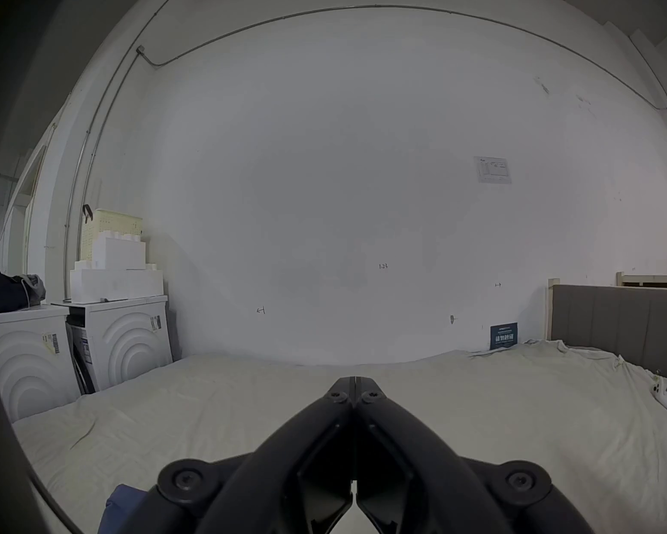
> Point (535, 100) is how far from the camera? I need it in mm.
1036mm
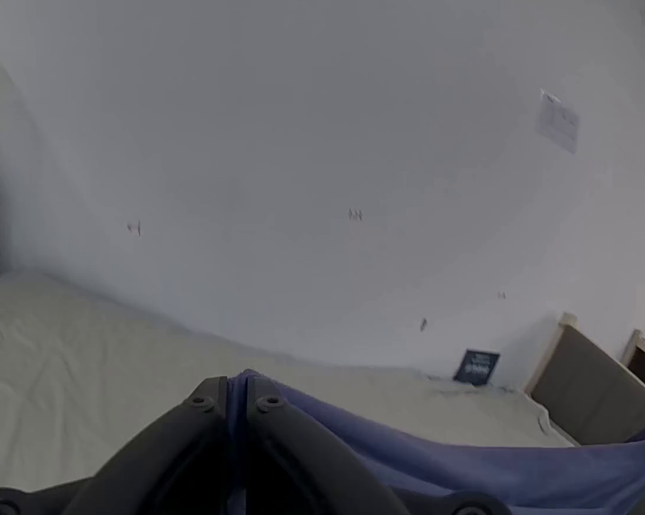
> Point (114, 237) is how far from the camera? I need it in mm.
899mm
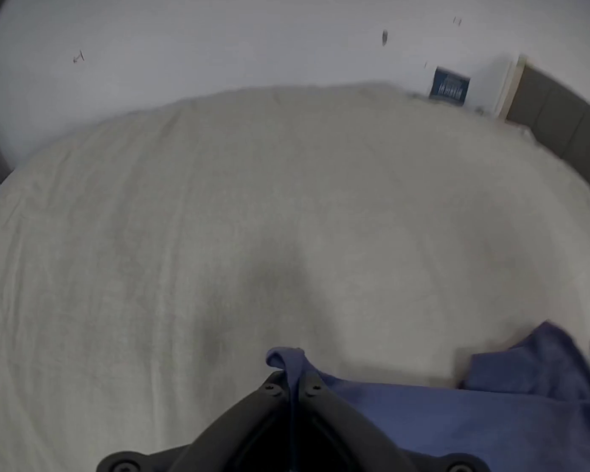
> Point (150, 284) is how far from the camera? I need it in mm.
175mm
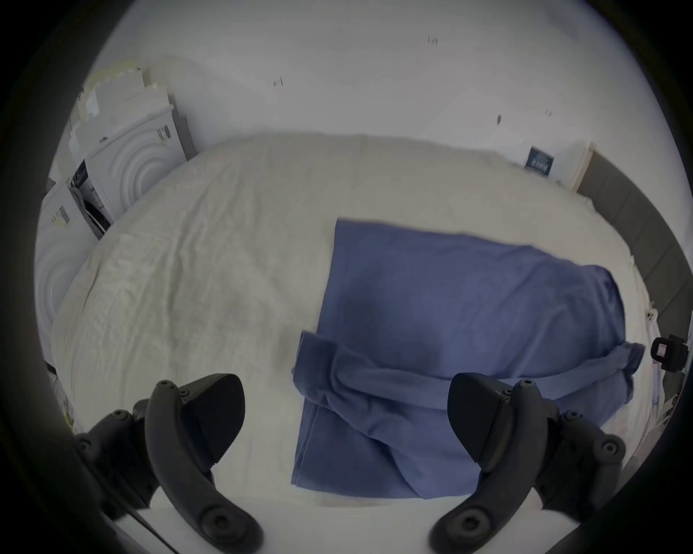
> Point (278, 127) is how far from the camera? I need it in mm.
765mm
